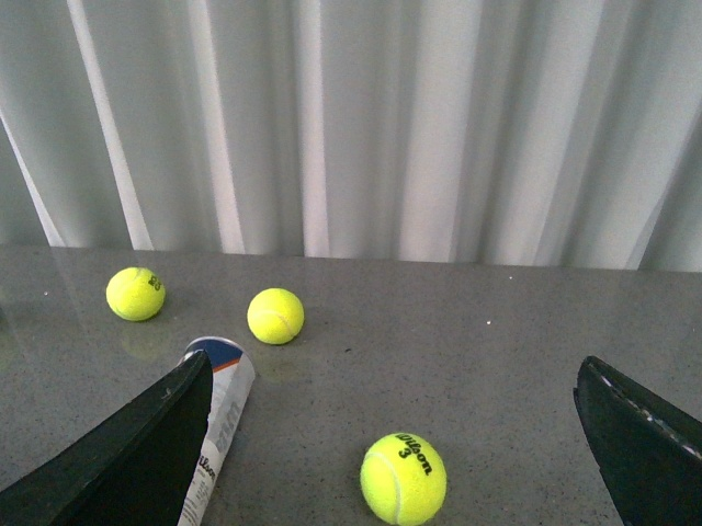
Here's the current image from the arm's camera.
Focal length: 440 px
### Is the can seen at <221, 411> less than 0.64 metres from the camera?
yes

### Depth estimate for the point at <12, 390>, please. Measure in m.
0.467 metres

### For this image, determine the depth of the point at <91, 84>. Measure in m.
0.599 metres

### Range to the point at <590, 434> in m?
0.094 metres

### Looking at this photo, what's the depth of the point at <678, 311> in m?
0.616 metres

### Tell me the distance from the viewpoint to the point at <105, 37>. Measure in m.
0.571 metres

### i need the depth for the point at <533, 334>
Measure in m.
0.565 metres

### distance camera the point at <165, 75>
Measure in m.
0.629 metres

